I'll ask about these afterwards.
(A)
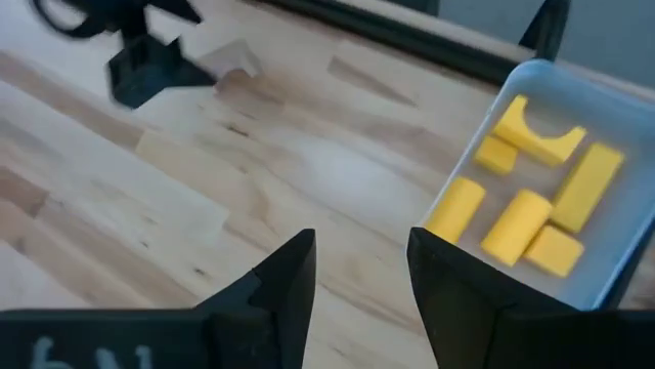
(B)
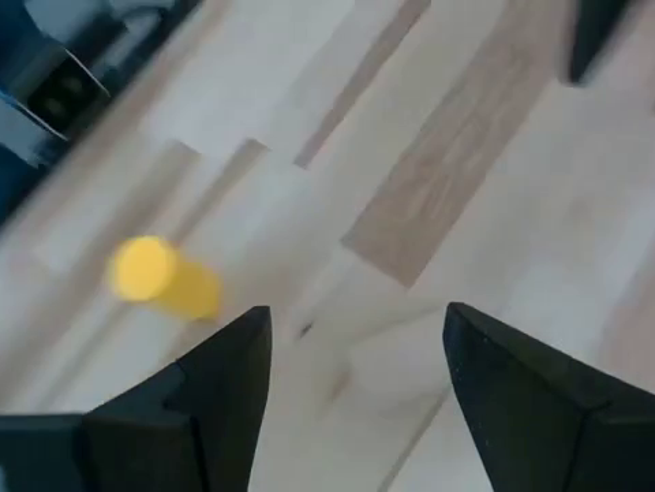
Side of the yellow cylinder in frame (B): left.
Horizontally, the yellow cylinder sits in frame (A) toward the right.
